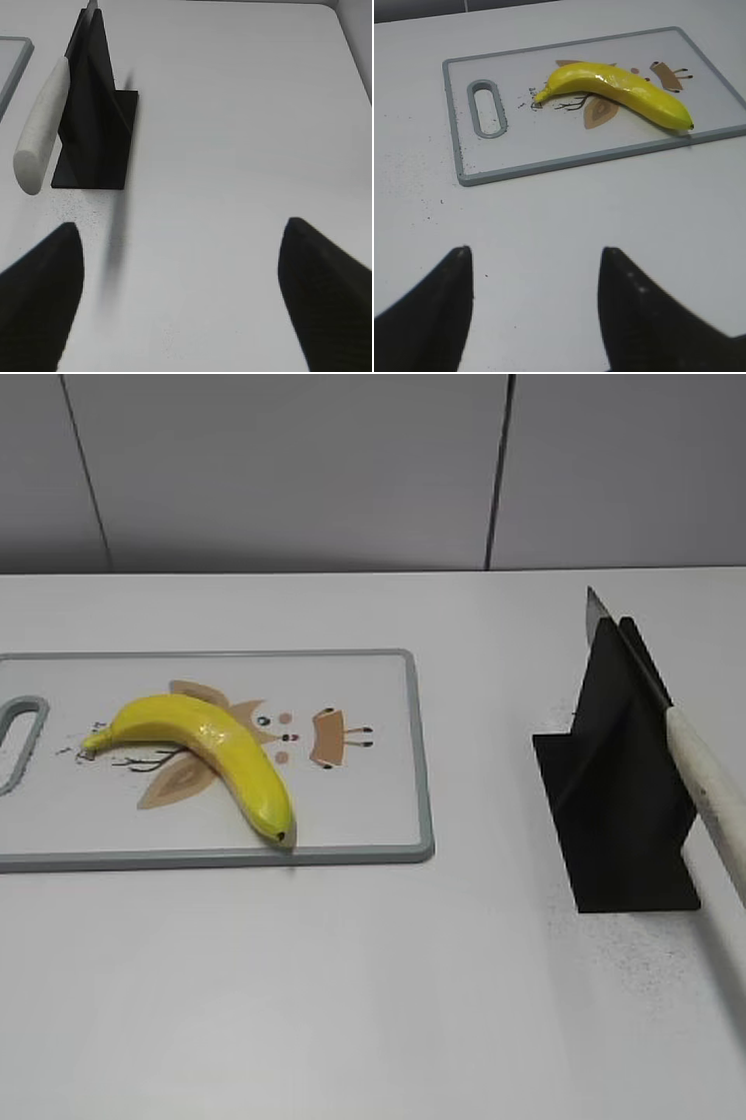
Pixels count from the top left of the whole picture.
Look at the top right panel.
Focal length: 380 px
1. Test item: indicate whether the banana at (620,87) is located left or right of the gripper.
Right.
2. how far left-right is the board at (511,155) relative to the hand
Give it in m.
0.023 m to the left.
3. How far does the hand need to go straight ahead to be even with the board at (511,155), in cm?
29.7 cm.
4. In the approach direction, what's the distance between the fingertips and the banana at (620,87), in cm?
34.6 cm.
